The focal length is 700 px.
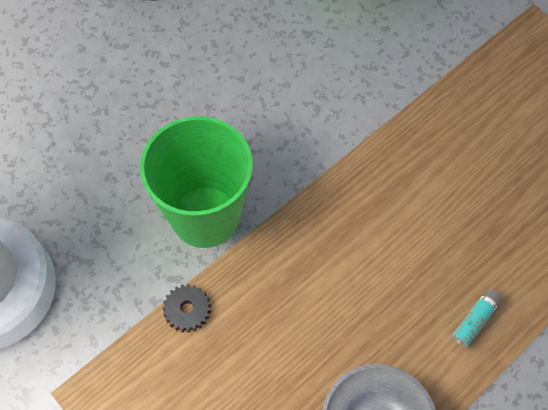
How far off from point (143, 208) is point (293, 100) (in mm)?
170

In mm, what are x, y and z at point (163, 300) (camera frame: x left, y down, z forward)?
(87, 76, 553)

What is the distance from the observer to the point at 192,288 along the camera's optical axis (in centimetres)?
55.8

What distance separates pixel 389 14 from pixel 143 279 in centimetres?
35.3

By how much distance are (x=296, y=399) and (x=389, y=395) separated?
0.229 feet

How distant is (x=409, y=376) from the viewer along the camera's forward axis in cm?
51.1

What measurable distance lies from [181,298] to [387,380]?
0.562 ft

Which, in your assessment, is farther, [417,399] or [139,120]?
[139,120]

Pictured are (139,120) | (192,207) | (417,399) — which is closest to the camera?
(417,399)

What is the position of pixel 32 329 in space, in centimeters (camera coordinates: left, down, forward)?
(18.8, 9.7, 54.6)

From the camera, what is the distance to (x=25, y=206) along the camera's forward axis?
0.60 m

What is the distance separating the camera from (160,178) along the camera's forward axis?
1.802ft

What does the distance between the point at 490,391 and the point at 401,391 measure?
0.241 ft

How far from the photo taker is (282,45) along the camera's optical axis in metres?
0.67

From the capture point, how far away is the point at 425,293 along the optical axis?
0.57 meters

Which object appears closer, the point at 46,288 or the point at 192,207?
the point at 46,288

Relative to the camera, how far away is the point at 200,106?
64.2 centimetres

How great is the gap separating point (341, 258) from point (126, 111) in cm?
23.6

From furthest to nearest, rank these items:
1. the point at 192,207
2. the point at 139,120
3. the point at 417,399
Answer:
1. the point at 139,120
2. the point at 192,207
3. the point at 417,399

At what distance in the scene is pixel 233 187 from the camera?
0.58m

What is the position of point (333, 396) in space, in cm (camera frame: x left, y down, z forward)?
(-4.3, 13.9, 51.0)

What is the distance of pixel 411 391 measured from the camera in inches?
20.32

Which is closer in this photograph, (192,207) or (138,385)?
(138,385)
